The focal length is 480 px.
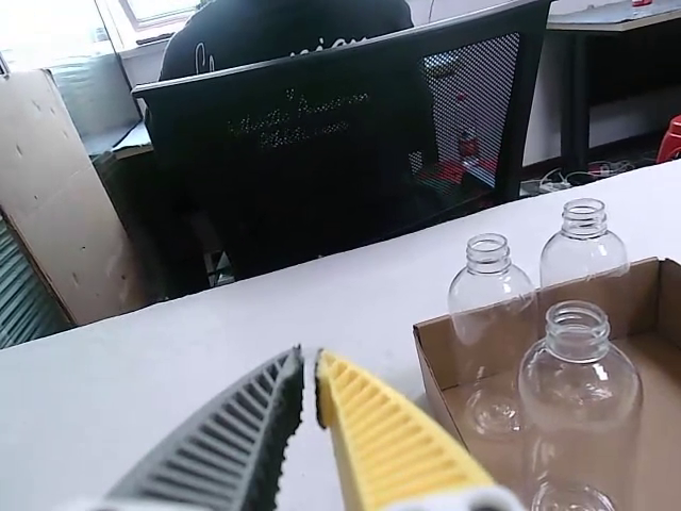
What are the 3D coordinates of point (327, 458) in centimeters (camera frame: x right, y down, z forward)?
(-0.9, 12.3, 29.3)

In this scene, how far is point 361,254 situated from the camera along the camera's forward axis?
513 millimetres

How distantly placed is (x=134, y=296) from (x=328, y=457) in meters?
1.681

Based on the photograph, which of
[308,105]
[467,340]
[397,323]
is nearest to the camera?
[467,340]

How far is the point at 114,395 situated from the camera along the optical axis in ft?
1.308

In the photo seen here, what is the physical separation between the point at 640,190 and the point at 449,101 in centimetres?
28.3

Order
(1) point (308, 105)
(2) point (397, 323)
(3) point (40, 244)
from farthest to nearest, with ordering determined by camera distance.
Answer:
(3) point (40, 244) > (1) point (308, 105) > (2) point (397, 323)

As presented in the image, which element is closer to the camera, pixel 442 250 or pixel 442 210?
pixel 442 250

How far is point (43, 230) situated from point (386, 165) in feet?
3.373

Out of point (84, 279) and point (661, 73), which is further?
point (661, 73)

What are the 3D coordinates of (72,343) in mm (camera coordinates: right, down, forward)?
(-276, 89, 494)

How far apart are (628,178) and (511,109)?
243 mm

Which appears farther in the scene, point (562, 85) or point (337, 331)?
point (562, 85)

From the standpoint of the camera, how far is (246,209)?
2.339 feet

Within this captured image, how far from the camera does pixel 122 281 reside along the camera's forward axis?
1.723 m

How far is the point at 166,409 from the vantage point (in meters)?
0.368

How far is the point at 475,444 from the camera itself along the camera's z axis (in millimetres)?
268

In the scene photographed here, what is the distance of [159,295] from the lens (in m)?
2.048

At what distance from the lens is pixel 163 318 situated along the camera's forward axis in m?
0.499

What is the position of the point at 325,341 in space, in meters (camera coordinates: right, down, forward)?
(-0.014, 0.070, 0.396)

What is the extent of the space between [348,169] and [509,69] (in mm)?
259

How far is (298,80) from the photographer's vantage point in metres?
0.596

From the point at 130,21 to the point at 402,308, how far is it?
2.449 meters
